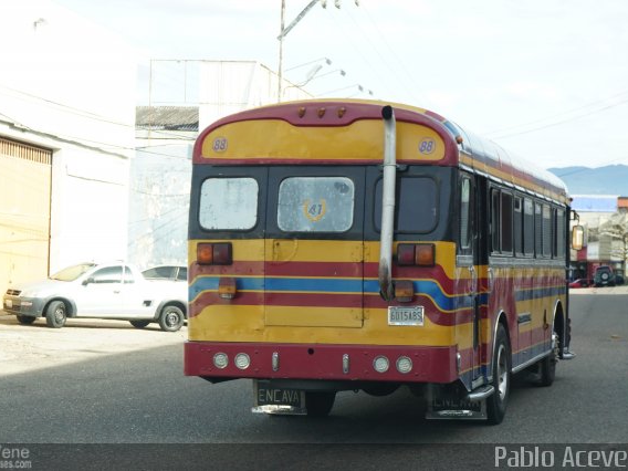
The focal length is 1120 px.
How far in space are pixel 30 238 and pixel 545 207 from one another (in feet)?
57.8

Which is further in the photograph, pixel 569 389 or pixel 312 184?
pixel 569 389

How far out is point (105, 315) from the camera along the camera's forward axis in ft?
85.2

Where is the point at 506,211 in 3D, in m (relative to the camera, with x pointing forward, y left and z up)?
(12.29, -2.11, 0.26)

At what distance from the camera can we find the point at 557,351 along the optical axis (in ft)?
53.0

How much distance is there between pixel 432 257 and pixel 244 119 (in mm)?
2142

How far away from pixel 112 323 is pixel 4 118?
19.0ft

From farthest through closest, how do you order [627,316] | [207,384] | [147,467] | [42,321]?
[627,316]
[42,321]
[207,384]
[147,467]

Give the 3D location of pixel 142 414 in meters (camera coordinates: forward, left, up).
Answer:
(11.97, 1.83, -1.90)

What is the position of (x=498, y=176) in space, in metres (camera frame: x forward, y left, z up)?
(11.79, -1.93, 0.62)

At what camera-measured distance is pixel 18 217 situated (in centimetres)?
2858

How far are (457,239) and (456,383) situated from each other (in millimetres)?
1329

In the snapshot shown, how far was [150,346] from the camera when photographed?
71.6 ft

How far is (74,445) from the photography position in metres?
9.82

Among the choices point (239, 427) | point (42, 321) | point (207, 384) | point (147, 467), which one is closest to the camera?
point (147, 467)

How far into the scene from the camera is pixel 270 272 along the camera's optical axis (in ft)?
32.4

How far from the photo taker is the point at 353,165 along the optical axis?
985cm

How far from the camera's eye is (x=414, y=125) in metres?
9.76

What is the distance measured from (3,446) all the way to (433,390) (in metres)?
3.82

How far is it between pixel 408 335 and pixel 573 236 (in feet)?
27.6

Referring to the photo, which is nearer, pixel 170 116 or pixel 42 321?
pixel 42 321

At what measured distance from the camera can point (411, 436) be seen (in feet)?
35.3

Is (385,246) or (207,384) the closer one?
(385,246)
